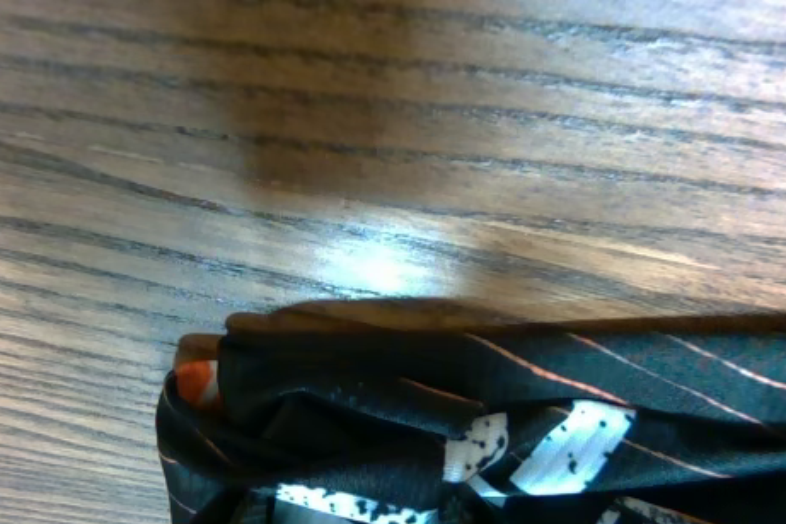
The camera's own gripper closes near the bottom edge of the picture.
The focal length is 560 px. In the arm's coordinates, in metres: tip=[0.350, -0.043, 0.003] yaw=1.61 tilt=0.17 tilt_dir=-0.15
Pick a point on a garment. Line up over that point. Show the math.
Garment: pixel (532, 470)
Spot straight below the gripper: (349, 504)
Gap right in the picture ≈ 0.029 m
Gap up in the picture ≈ 0.012 m
Picture right, in the arm's axes = (cos(yaw), sin(yaw)) = (cos(1.61), sin(1.61)) = (-0.039, 0.999)
Picture up, in the arm's axes = (-sin(yaw), cos(yaw)) = (-0.999, -0.039)
Move = gap right · picture right + gap up · picture up = 0.029 · (-0.039, 0.999) + 0.012 · (-0.999, -0.039) = (-0.013, 0.029) m
New position = tip + move = (0.350, -0.043) + (-0.013, 0.029) = (0.337, -0.014) m
Length of the move = √((-0.013)² + 0.029²) = 0.032 m
Lined up to begin with (within 0.02 m)? 0.032 ≥ 0.02, so no
